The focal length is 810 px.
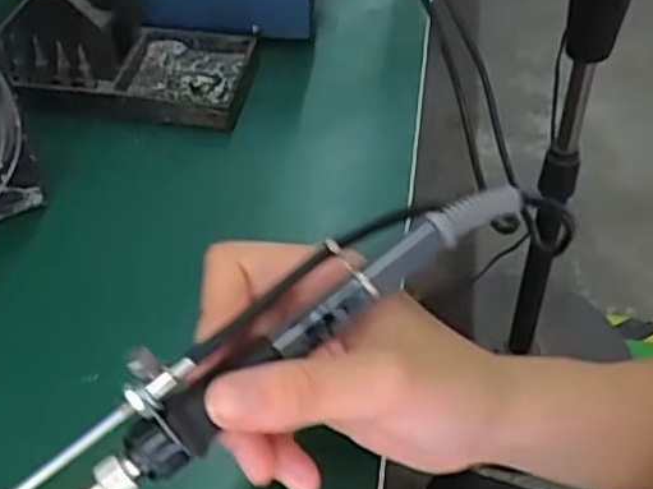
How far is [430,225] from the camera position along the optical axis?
0.854ft

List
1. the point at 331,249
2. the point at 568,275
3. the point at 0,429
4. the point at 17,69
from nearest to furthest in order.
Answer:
the point at 331,249, the point at 0,429, the point at 17,69, the point at 568,275

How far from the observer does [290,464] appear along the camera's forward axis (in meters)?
0.259

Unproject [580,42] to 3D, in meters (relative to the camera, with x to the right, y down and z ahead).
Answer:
(0.268, -0.212, 0.867)

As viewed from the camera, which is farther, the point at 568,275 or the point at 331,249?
the point at 568,275

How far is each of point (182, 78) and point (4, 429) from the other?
0.733 feet

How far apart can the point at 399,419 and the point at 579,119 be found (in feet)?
2.585

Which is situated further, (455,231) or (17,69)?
(17,69)

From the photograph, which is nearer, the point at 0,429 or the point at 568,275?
the point at 0,429

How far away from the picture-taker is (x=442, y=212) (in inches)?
10.44

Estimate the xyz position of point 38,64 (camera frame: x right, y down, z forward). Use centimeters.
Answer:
(-16.1, -10.1, 46.1)

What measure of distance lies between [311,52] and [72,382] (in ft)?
0.829

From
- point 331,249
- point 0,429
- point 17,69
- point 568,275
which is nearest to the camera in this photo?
point 331,249

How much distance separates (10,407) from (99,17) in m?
0.213

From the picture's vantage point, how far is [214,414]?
9.10 inches

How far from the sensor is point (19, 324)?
398 mm

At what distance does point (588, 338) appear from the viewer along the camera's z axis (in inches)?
52.33

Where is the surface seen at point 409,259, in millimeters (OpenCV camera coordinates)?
(26, 5, 259)

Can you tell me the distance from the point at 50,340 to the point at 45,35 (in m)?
0.171

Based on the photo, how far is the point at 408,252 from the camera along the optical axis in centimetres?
25.8

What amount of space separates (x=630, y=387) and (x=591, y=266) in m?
1.150

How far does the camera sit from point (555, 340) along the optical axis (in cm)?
130.0

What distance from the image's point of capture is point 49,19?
44.7 cm
